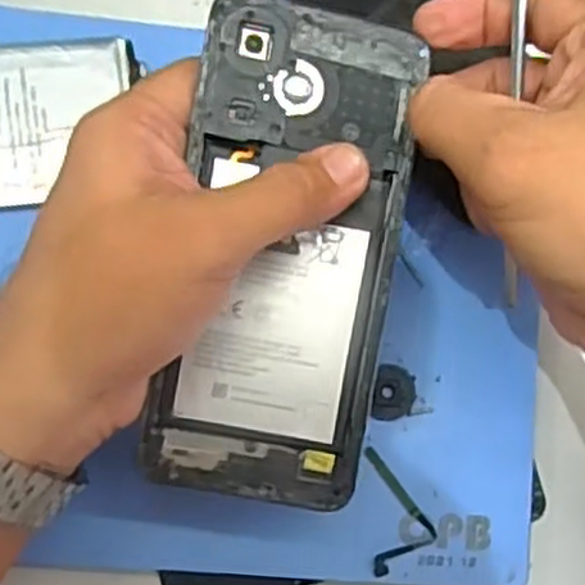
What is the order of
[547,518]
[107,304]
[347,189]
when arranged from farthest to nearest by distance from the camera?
1. [547,518]
2. [347,189]
3. [107,304]

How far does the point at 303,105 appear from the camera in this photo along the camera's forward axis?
31.4cm

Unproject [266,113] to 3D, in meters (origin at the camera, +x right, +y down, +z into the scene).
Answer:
(-0.008, -0.060, 0.314)

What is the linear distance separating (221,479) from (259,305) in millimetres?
62

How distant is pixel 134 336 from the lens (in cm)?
26.6

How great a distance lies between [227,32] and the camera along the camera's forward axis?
31.6 centimetres

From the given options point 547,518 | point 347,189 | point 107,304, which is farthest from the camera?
point 547,518

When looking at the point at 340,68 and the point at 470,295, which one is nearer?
the point at 340,68

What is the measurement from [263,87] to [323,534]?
0.545 feet

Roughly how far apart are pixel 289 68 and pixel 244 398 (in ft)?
0.376

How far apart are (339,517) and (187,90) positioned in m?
0.165

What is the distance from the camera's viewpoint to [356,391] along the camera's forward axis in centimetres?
30.8

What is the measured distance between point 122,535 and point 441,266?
0.166 meters

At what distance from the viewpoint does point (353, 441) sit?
0.306 metres

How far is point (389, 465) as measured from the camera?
33.9cm

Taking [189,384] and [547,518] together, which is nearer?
[189,384]

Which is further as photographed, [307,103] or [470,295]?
[470,295]

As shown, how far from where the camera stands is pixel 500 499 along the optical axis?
334mm

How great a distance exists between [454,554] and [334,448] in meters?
0.073

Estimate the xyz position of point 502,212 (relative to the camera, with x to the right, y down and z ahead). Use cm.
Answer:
(6.3, -2.3, 26.1)

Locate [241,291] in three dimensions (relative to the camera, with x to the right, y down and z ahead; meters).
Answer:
(-0.017, 0.001, 0.312)

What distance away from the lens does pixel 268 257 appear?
12.31 inches

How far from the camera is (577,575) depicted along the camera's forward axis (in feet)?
1.096
